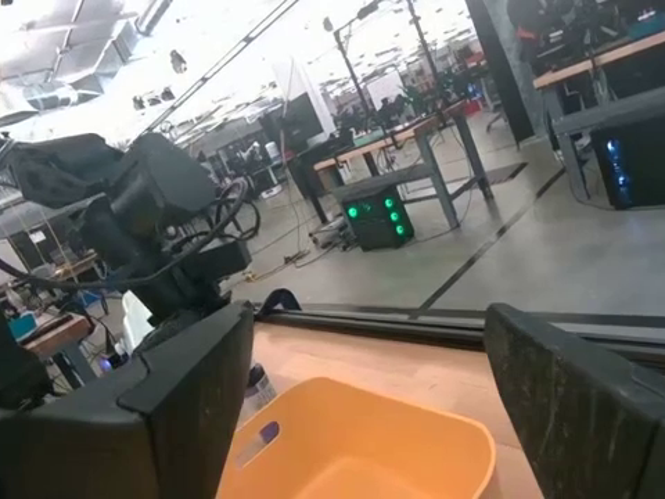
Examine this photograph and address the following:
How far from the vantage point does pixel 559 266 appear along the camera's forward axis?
7.666 ft

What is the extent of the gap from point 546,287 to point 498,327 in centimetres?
234.7

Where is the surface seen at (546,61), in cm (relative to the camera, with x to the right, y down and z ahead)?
(144.3, -126.5, 299.9)

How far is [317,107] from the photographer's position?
4385mm

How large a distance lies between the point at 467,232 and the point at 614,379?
3.389m

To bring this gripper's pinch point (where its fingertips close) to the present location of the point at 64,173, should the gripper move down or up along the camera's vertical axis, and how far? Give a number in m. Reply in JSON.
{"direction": "up", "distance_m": 0.083}

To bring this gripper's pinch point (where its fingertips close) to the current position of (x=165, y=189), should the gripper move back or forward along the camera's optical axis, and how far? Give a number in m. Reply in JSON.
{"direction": "forward", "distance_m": 0.246}

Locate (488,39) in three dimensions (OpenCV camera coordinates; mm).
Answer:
(1461, -1967, 4174)

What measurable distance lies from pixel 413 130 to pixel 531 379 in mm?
3441

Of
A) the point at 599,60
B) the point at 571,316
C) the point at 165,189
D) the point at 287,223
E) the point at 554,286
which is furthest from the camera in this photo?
the point at 287,223

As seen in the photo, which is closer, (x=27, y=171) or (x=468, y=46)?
(x=27, y=171)

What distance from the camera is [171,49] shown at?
191.15 inches

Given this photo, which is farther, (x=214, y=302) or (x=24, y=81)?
(x=24, y=81)

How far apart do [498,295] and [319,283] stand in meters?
1.669

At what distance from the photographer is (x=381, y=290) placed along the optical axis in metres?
3.025

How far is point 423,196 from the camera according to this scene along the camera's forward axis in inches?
164.94

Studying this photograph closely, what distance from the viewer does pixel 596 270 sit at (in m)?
2.160

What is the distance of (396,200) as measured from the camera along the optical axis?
3.566 metres

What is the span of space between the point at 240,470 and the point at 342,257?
373.7cm

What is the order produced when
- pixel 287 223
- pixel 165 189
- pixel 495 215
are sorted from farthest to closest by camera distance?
pixel 287 223 > pixel 495 215 > pixel 165 189

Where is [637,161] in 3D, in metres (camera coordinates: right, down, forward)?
(1.702, -0.490, 2.480)

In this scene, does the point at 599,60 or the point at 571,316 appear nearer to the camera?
the point at 571,316

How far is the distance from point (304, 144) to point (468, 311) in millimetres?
2698

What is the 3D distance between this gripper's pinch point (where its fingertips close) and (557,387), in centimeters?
4.3

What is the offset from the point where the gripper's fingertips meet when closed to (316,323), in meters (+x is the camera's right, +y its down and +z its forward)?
(-0.034, 0.093, 0.563)

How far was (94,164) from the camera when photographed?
15.85 inches

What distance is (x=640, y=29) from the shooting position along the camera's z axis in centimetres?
260.0
